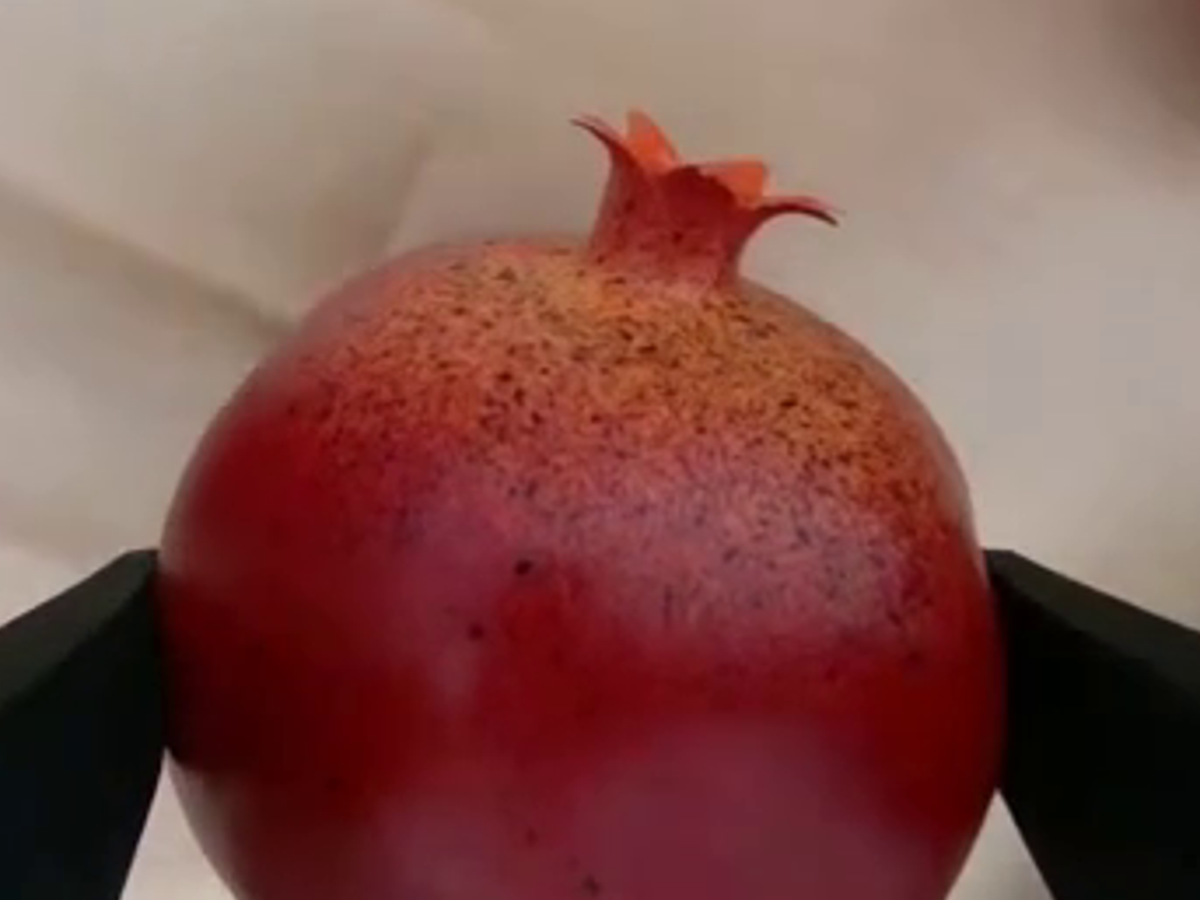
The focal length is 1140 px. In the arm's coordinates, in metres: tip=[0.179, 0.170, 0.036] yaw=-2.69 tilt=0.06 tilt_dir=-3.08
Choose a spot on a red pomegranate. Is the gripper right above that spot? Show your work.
Red pomegranate: at (579, 607)
Going straight down, the gripper lands at: (583, 594)
Offset right in the picture: about -0.005 m
Offset up in the picture: about 0.015 m
Picture right, in the arm's axes = (cos(yaw), sin(yaw)) = (cos(-2.69), sin(-2.69)) = (-0.900, -0.436)
Picture up, in the arm's axes = (-sin(yaw), cos(yaw)) = (0.436, -0.900)
Move = offset right * picture right + offset up * picture up = -0.005 * (-0.900, -0.436) + 0.015 * (0.436, -0.900) = (0.011, -0.011) m
Target = tip + move = (0.179, 0.170) + (0.011, -0.011) = (0.190, 0.159) m
Distance to move = sqrt(0.011^2 + (-0.011)^2) = 0.016 m
Lined up (within 0.02 m)? 0.016 < 0.02, so yes
